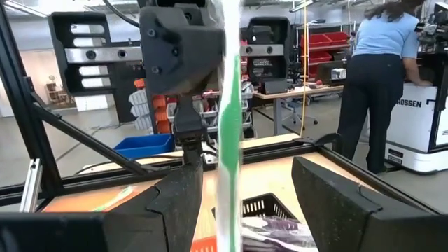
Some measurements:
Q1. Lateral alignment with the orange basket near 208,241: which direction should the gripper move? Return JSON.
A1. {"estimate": "left"}

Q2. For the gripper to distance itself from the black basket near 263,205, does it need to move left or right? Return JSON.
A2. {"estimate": "left"}

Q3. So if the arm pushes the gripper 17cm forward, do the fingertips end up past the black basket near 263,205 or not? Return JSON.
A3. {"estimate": false}

